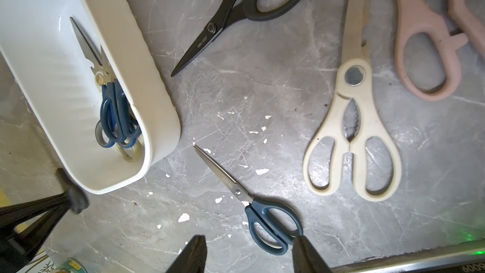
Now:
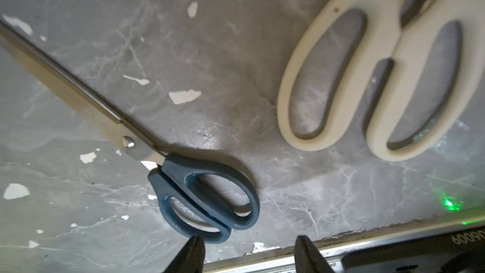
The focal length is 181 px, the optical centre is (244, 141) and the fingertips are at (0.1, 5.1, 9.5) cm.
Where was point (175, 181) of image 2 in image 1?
[257, 212]
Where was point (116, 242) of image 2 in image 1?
[222, 253]
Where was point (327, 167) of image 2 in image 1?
[340, 206]
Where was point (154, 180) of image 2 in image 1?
[247, 211]
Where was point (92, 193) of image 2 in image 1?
[216, 220]
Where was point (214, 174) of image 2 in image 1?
[276, 208]
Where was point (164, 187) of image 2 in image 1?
[252, 215]
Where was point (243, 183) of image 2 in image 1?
[292, 214]
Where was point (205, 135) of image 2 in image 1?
[271, 188]
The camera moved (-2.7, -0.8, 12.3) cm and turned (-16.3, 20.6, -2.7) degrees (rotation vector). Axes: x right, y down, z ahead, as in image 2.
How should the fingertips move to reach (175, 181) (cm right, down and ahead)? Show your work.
Same point in image 1: (257, 212)
Lens distortion: small, but non-square pixels can throw off triangulation
Estimated depth ≈ 11.6 cm
Right of the camera ≈ -4.4 cm
Down from the camera ≈ 2.4 cm
Offset = (right, down, depth) − fingertips = (-4.4, 2.4, 11.6) − (0.1, 5.1, 9.5) = (-4.5, -2.7, 2.1) cm
Between the fingers? no
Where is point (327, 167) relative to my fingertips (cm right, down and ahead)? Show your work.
Same point in image 1: (340, 206)
Lens distortion: small
Without the rotation = (340, 206) rotated by (16.3, -20.6, 2.7) degrees = (263, 150)
Shift in x = 263 − 327 = -64 px
Pixels from centre = 263 − 244 = 19 px
Depth = (focal length × move right − pixels from centre × move ahead) ÷ shift = (181 × (-2.7) − 19 × 12.3) ÷ (-64) = (-488.7 − 233.7) ÷ (-64) = -722.4 ÷ (-64) = 11.3 cm
Right of the camera = (x − centre x) × depth ÷ focal length = (327 − 244) × 11.3 ÷ 181 = 5.2 cm
Down from the camera = (y − centre y) × depth ÷ focal length = (167 − 141) × 11.3 ÷ 181 = 1.6 cm
Offset = (right, down, depth) − fingertips = (5.2, 1.6, 11.3) − (0.1, 5.1, 9.5) = (5.1, -3.5, 1.8) cm
Between the fingers? no
